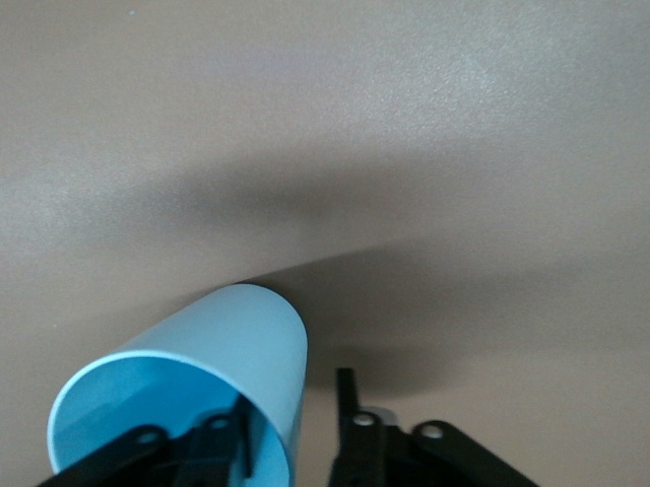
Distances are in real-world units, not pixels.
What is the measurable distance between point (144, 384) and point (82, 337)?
0.064 m

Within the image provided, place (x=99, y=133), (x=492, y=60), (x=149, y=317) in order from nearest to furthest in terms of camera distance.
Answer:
(x=492, y=60) → (x=99, y=133) → (x=149, y=317)

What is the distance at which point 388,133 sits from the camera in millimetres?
157

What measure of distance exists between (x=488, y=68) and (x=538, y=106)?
24 millimetres

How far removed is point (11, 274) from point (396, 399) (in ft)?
0.661

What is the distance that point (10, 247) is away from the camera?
0.191 meters

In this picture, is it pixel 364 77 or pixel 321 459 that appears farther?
pixel 321 459

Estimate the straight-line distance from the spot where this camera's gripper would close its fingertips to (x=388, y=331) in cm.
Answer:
4.8

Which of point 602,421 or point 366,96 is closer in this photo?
point 366,96

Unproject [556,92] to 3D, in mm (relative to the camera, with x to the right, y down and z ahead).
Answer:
(86, -57, 146)

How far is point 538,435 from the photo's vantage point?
184 millimetres

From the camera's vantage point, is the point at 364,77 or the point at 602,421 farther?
the point at 602,421

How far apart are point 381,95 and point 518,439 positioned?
0.559 ft

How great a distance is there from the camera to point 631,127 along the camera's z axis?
0.479 ft

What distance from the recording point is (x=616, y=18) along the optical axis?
13.7cm

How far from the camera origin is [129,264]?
187 millimetres

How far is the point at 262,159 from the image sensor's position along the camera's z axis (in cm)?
16.6

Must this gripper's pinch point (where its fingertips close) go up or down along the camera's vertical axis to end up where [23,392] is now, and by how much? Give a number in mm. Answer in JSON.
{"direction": "down", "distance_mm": 22}

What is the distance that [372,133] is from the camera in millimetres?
158

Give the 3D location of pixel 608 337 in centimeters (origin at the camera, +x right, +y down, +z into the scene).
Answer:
(12.1, 4.0, 16.8)

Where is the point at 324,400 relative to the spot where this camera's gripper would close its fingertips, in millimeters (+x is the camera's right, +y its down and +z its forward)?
(9, 19, 34)

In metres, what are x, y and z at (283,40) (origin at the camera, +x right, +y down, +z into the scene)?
(-0.017, -0.080, 0.152)

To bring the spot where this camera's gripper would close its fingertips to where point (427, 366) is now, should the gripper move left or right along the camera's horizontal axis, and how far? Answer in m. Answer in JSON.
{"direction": "right", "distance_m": 0.057}

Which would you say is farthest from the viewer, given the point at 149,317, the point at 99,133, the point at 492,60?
the point at 149,317

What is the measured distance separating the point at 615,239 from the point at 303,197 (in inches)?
5.06

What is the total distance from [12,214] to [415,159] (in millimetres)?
190

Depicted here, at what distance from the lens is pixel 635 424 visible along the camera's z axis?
0.176m
